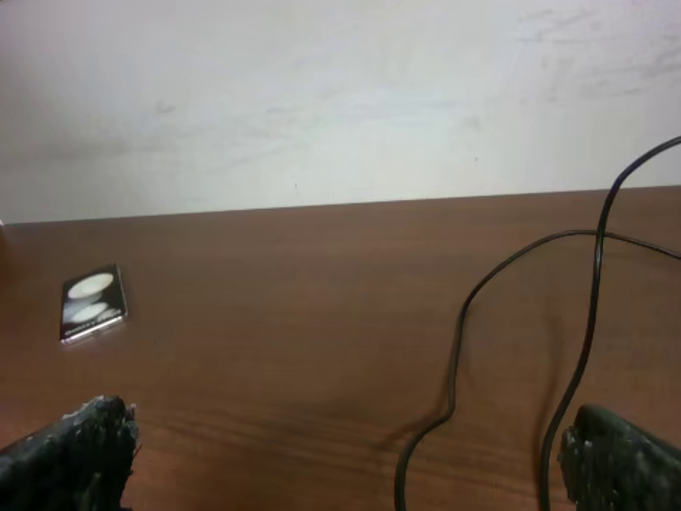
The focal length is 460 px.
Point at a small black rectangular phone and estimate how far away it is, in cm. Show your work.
Location: (94, 305)
Endpoints: (62, 314), (122, 291)
Apparent size = √((122 − 62)² + (314 − 291)²) = 64 px
True size ≈ 7.1 cm
Distance = focal length × true size ÷ apparent size = 460 × 7.1 ÷ 64 = 51.0 cm
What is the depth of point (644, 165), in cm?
52.9
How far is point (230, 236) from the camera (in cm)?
66.0
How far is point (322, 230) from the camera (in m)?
0.61
